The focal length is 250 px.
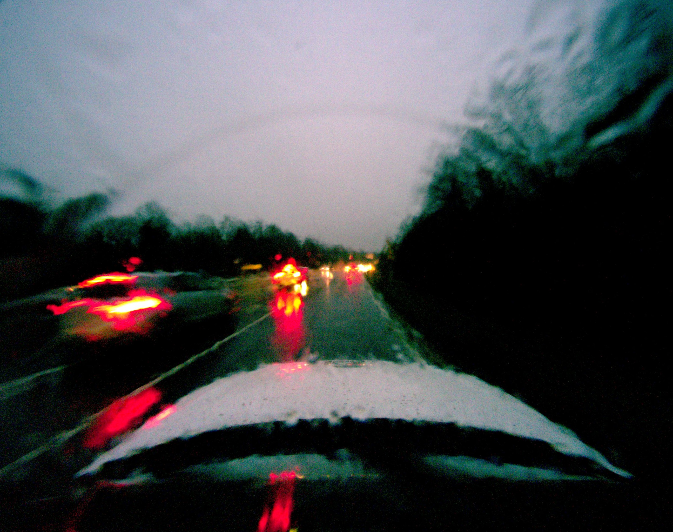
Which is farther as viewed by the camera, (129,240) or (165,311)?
(129,240)

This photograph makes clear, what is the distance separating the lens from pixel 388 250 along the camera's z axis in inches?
769

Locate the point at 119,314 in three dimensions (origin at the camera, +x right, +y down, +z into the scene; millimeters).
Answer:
(-3662, 807, 4153)

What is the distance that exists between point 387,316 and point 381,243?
1277 centimetres

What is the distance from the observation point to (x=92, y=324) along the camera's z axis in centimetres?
406

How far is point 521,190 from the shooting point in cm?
1015

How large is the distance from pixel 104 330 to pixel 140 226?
173ft

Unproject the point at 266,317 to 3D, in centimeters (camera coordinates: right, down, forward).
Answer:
(-221, 155, 746)

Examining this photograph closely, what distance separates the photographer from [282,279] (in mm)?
17778

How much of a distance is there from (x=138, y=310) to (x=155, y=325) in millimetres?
462

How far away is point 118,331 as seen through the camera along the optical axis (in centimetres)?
412

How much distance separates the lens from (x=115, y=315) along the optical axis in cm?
414

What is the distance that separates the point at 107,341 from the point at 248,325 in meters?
2.84

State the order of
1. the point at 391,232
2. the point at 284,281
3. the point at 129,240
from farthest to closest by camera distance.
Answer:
the point at 129,240 → the point at 391,232 → the point at 284,281

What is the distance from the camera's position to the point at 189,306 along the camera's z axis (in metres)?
5.59

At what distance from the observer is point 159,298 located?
4783mm

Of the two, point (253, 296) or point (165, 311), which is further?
point (253, 296)

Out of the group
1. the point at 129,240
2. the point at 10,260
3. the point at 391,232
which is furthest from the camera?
the point at 129,240

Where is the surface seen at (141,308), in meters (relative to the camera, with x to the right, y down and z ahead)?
(-3.48, 0.76, 4.39)

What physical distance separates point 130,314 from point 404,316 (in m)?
6.56

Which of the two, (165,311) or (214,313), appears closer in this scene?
(165,311)

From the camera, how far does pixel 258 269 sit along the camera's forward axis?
32914mm

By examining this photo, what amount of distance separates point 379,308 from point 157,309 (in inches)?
257
